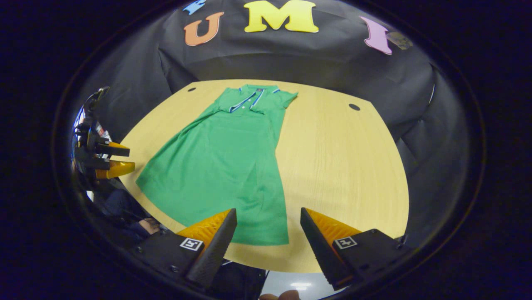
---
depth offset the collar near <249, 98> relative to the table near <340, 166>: 19.2cm.
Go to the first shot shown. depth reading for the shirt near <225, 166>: 27.5cm.
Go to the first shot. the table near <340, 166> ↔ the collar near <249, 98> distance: 40.3cm.
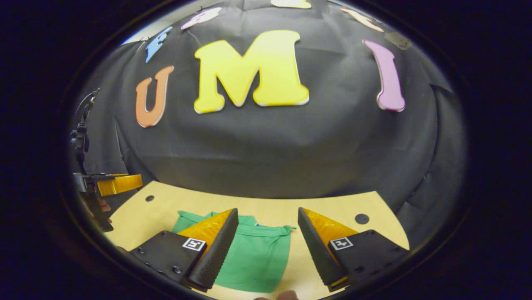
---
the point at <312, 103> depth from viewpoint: 31.2cm.
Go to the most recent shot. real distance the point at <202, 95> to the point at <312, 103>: 32.1cm.
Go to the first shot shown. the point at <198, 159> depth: 28.8cm.
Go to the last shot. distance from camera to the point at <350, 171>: 37.9cm.
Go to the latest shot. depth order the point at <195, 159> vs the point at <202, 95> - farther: The point at <195, 159>.
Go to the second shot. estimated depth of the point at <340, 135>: 33.0cm.
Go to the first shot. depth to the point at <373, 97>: 46.7cm.
